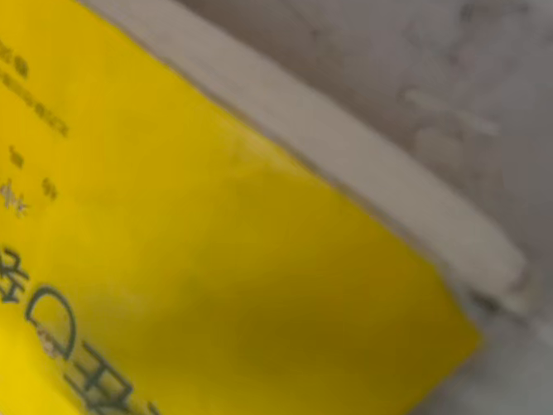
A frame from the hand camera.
Q1. Tell me the depth offset from pixel <282, 207> to pixel <142, 398>. A rough figure will do. Tell me briefly.
A1. The gap is 3 centimetres.

Q2. What depth does the camera see pixel <376, 108> at? A rough figure will do. Tell me briefly.
A2. 8 centimetres, roughly.

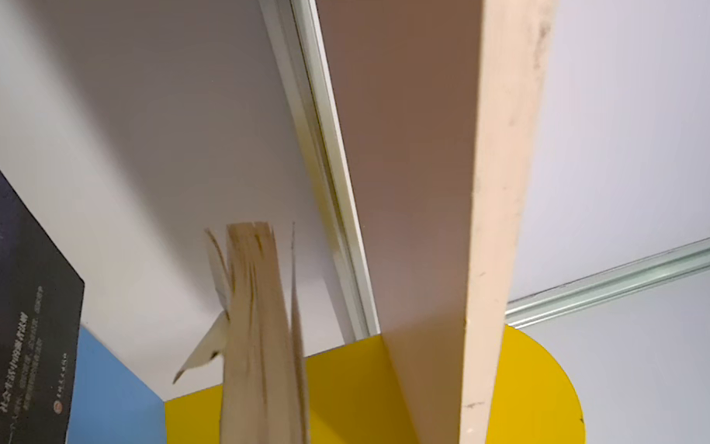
Q3. Tell me the depth offset from pixel <314, 172> to pixel <649, 175>. A rough figure will do. Tell me briefly.
A3. The gap is 21 centimetres.

Q4. What depth does the camera see pixel <649, 324> at? A rough figure will do. Tell me briefly.
A4. 80 centimetres, roughly.

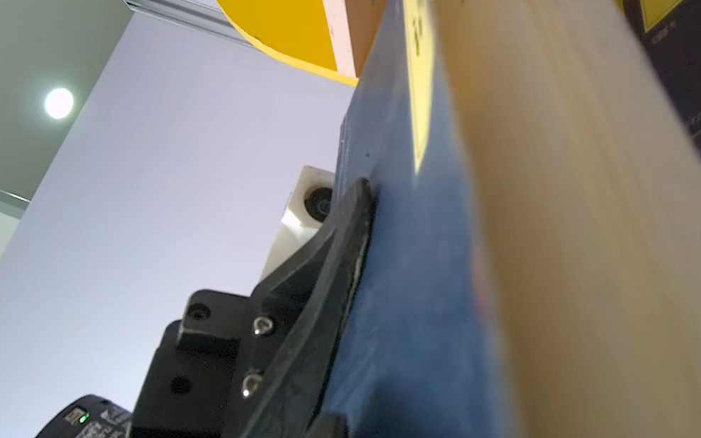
Q5. What depth does the camera see pixel <119, 88> at? A rough figure will do. Tell me briefly.
A5. 82 centimetres, roughly.

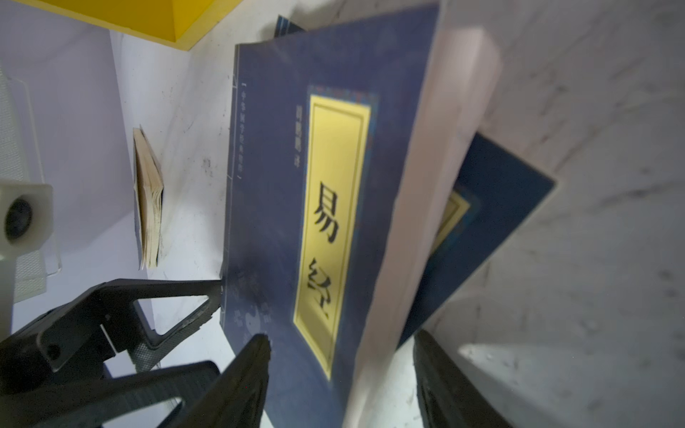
Q6. What depth does the camera see pixel <67, 365> at? A rough figure will do. Tell me briefly.
A6. 14 centimetres, roughly.

